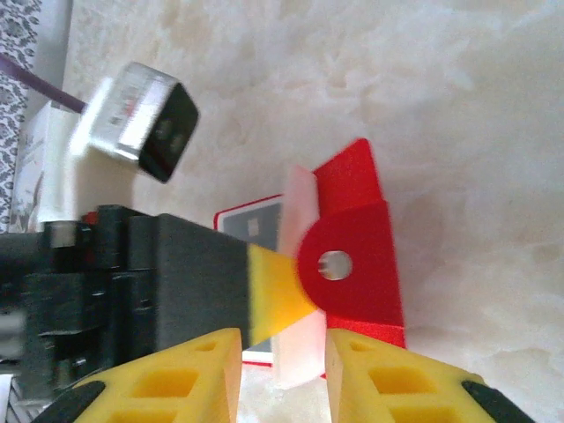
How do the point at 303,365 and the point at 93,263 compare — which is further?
the point at 303,365

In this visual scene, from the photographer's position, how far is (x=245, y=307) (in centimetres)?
12.2

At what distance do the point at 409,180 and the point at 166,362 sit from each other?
0.141 meters

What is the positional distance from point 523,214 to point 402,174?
55 millimetres

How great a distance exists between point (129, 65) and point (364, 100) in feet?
0.396

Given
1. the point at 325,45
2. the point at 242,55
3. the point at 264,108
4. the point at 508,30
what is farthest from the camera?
the point at 242,55

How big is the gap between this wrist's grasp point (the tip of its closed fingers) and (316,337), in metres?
0.080

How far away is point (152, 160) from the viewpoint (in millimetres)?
155

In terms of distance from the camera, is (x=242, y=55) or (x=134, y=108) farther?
(x=242, y=55)

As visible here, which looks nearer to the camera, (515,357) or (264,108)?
(515,357)

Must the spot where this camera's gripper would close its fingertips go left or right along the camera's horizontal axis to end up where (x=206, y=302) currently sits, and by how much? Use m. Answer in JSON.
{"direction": "left", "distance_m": 0.027}

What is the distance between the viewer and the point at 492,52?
153mm

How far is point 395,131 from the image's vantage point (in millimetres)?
179

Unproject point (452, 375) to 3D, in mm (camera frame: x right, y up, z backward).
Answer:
(32, -31, -65)

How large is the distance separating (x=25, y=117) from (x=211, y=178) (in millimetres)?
536

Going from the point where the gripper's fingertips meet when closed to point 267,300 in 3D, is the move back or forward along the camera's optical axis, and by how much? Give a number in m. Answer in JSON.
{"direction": "forward", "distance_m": 0.032}

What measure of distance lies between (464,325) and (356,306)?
0.059 metres

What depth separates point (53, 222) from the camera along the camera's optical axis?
11.8 cm

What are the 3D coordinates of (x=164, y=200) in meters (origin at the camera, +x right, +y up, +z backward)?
(-0.110, 0.014, -0.323)

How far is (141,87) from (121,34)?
0.374 m

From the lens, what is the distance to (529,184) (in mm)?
139

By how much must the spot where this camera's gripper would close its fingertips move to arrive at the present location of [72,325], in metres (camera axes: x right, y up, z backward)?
(-0.066, 0.001, -0.014)

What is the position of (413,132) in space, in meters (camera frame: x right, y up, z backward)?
(0.066, 0.041, -0.173)

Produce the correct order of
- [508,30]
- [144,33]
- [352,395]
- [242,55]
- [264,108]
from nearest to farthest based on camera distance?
[352,395] → [508,30] → [264,108] → [242,55] → [144,33]

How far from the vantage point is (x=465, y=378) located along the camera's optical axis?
0.064m

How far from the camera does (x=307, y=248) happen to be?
0.129 m

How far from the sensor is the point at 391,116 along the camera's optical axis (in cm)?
18.2
